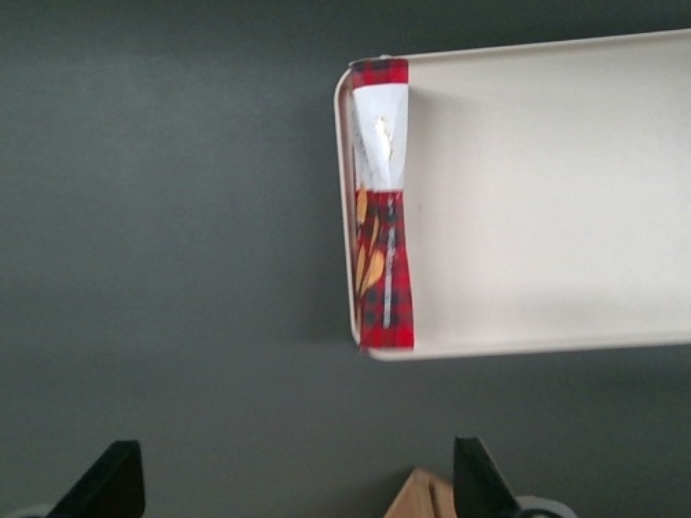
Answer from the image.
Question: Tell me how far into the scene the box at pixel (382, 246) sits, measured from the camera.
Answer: roughly 39.1 cm

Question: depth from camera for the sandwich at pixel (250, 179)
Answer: not in frame

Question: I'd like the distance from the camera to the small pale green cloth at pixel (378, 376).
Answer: no small pale green cloth in this image

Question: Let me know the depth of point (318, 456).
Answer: roughly 52.0 cm

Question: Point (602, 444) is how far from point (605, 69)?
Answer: roughly 34.0 cm

